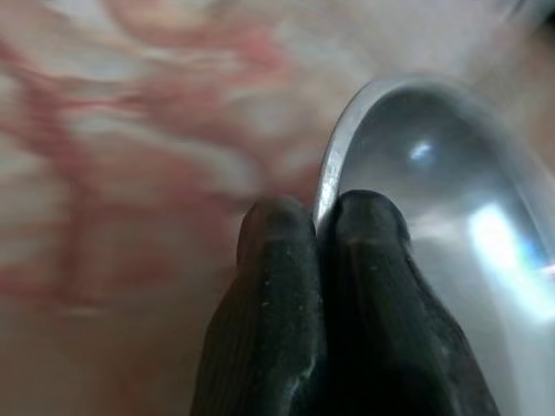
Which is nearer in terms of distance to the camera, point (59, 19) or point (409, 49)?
point (59, 19)

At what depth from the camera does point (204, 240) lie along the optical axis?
0.16m

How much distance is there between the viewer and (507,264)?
0.656 ft

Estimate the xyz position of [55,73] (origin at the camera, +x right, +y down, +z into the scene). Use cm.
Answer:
(-8.5, -5.1, 17.3)

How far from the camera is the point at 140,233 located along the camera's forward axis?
15.0 cm

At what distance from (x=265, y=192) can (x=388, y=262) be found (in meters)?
0.12

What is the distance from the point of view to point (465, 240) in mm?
200

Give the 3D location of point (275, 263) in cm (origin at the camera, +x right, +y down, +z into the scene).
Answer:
(0.0, 0.8, 6.9)

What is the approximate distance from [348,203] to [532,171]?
13.9 cm

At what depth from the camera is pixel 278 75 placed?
0.25 metres

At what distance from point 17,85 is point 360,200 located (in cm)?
13.6

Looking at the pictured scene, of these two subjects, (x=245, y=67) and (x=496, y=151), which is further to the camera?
(x=245, y=67)

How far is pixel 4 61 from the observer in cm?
16.5

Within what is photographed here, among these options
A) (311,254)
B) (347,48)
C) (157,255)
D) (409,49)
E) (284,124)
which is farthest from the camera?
(409,49)

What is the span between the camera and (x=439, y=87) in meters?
0.15

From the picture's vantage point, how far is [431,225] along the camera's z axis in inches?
7.87

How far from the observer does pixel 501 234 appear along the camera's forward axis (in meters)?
0.20

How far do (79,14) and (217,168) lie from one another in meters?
0.10

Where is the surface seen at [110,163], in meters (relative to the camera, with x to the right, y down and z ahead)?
(-0.059, -0.016, 0.161)

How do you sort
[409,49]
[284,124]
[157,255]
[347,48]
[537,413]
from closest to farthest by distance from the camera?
[157,255] → [537,413] → [284,124] → [347,48] → [409,49]

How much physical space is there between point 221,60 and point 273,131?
0.163 ft

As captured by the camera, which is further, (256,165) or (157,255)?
(256,165)
